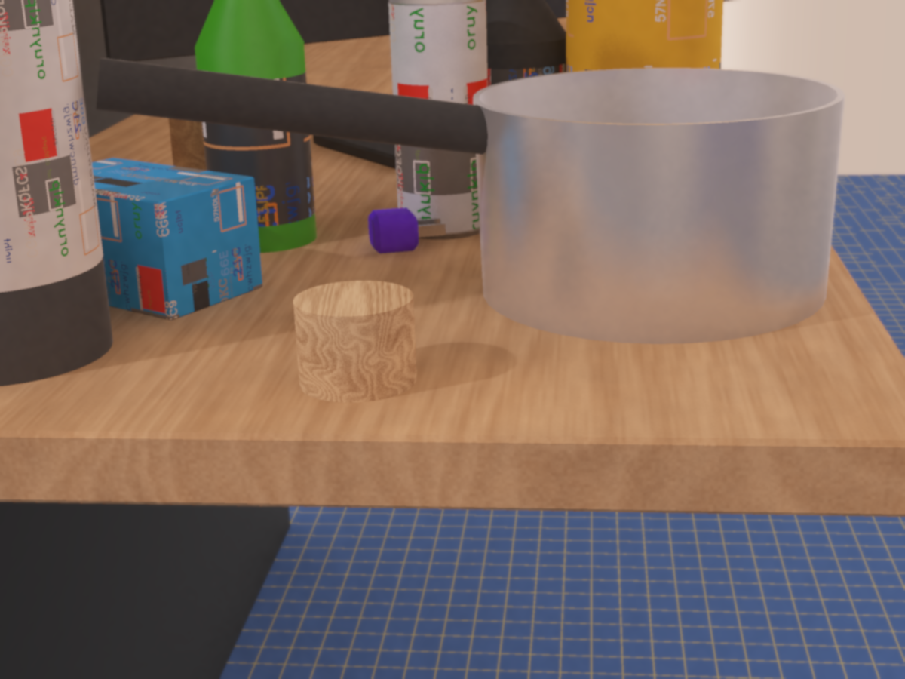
1. How far do you reckon the spot at pixel (37, 171) is from the plug near (400, 230)? Round it. Use a full sentence.
As the crow flies, the spot at pixel (37, 171) to the plug near (400, 230) is 23 centimetres.
2. Which is further off, the plug near (400, 230) or the box near (175, 236)? Use a full sentence.
Comparing the box near (175, 236) and the plug near (400, 230), the more distant object is the plug.
3. In the actual world, the pot near (593, 188) is how far from the box near (175, 236)? Round it. Use a full sentence.
The segment joining the pot near (593, 188) and the box near (175, 236) has a length of 20 centimetres.
